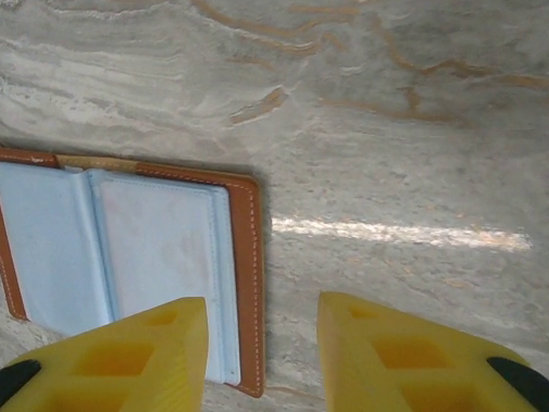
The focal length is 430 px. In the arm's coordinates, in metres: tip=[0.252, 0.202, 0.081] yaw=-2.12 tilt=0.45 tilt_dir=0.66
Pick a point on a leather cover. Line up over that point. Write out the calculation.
Leather cover: at (242, 188)
Going straight down, the gripper lands at: (338, 201)
Gap right in the image ≈ -0.035 m
Gap up in the image ≈ 0.003 m
Image right, in the arm's axes = (cos(yaw), sin(yaw)) = (cos(-2.12), sin(-2.12)) = (-0.522, -0.853)
Image up, in the arm's axes = (-sin(yaw), cos(yaw)) = (0.853, -0.522)
Move = gap right × image right + gap up × image up = -0.035 × (-0.522, -0.853) + 0.003 × (0.853, -0.522) = (0.021, 0.028) m
Goal = tip + move = (0.252, 0.202) + (0.021, 0.028) = (0.273, 0.230) m
Distance to move = √(0.021² + 0.028²) = 0.035 m
Lined up already (within 0.02 m)? 0.035 ≥ 0.02, so no
